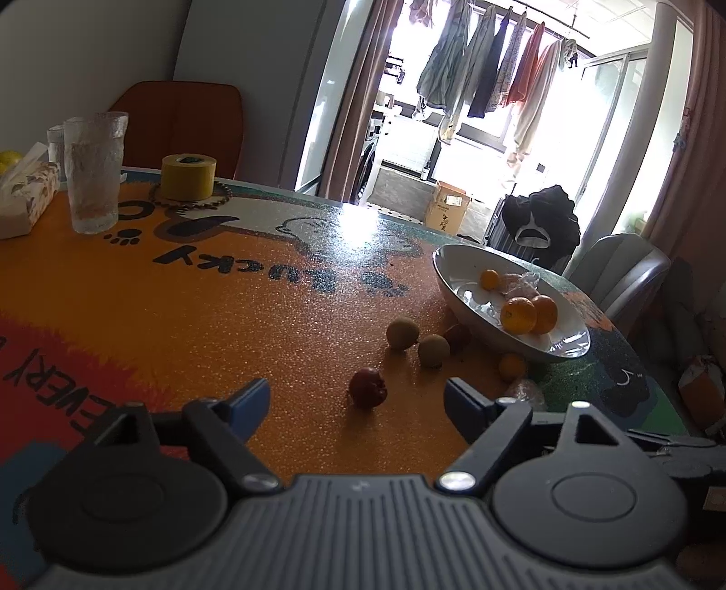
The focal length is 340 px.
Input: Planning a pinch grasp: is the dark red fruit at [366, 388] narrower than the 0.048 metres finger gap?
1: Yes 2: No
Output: 1
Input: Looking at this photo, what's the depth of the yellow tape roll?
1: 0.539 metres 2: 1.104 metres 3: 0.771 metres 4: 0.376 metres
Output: 4
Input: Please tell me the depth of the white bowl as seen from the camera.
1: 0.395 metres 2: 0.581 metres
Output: 1
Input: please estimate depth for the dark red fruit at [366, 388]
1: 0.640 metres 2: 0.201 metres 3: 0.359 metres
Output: 2
